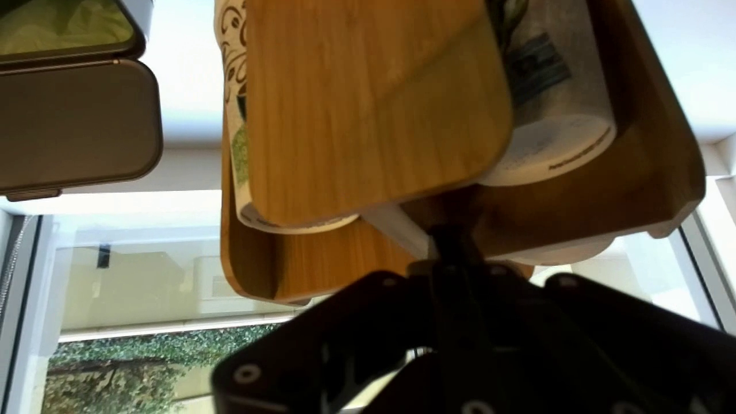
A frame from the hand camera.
What is the depth value of point (99, 29)? I need it in m.
approx. 0.386 m
Give me the direct distance from point (199, 71) to point (64, 375). I need it in m.
approx. 3.438 m
Are the camera and point (114, 192) separated by more than 0.6 m? Answer yes or no.
yes
